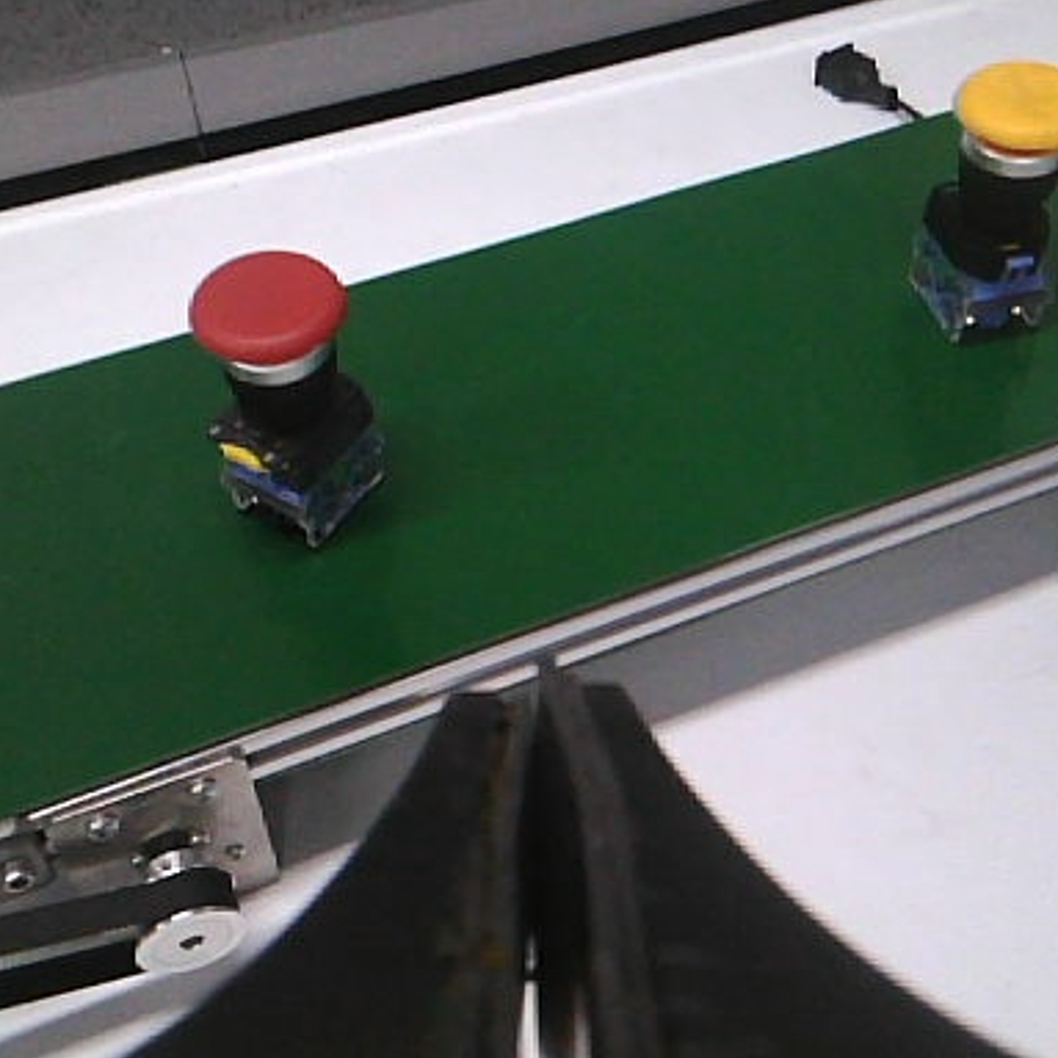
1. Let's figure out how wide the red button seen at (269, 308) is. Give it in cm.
Best guess: 3.6 centimeters.
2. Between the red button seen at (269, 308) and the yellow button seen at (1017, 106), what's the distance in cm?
The distance is about 20.2 centimeters.
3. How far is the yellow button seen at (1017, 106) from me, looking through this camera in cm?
Somewhere near 35.9 centimeters.
